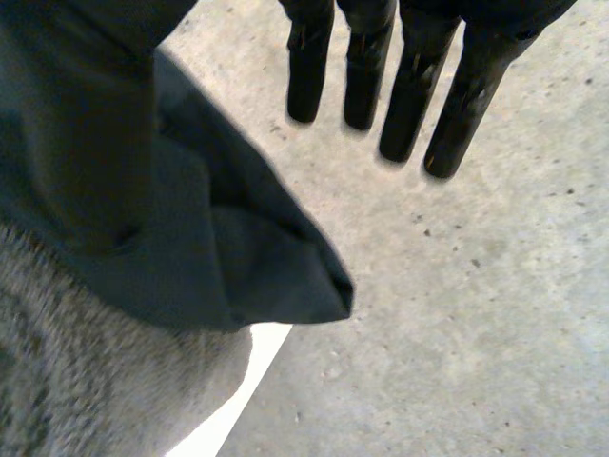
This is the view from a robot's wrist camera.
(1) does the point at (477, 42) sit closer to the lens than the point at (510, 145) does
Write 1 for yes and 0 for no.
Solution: 1
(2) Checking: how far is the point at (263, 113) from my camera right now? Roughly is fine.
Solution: 53 cm.
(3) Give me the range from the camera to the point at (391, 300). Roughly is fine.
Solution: 52 cm.
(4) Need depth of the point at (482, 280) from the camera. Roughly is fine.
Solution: 49 cm.
